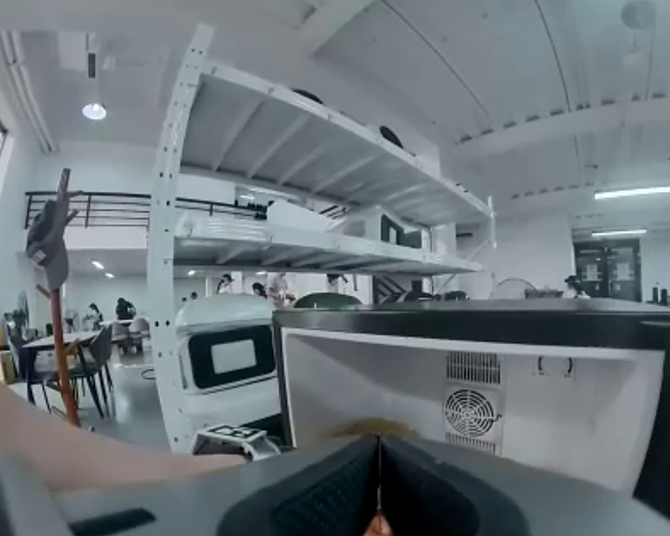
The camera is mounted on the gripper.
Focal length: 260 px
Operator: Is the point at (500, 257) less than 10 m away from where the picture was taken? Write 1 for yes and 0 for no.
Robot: 1
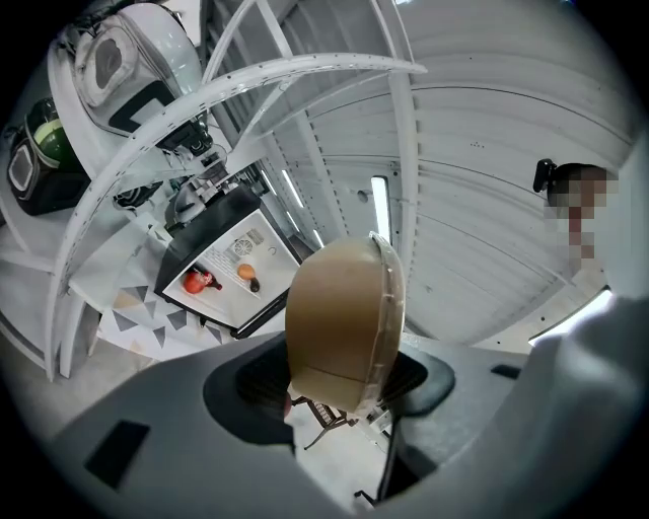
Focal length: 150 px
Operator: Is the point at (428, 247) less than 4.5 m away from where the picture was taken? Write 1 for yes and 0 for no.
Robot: 1
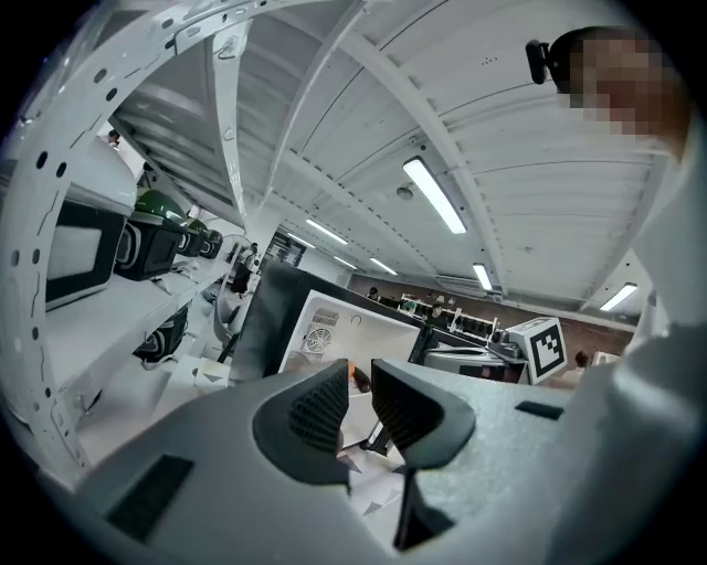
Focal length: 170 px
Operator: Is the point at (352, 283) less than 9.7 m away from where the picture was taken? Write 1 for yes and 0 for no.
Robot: 1
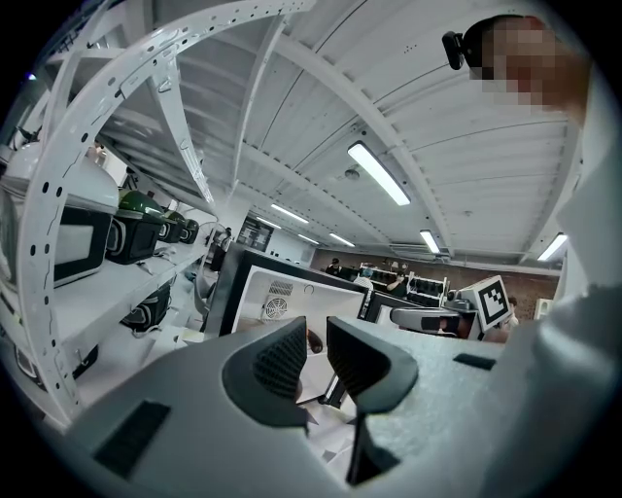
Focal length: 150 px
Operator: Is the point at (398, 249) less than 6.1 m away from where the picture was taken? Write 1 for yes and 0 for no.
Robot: 1
